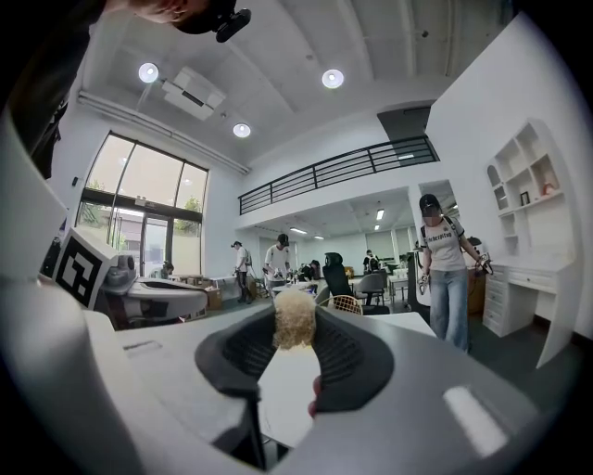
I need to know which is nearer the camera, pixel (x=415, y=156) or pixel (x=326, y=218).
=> Pixel (x=415, y=156).
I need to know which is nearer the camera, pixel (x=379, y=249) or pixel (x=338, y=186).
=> Pixel (x=338, y=186).
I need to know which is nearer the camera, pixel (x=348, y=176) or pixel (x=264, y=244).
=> Pixel (x=348, y=176).
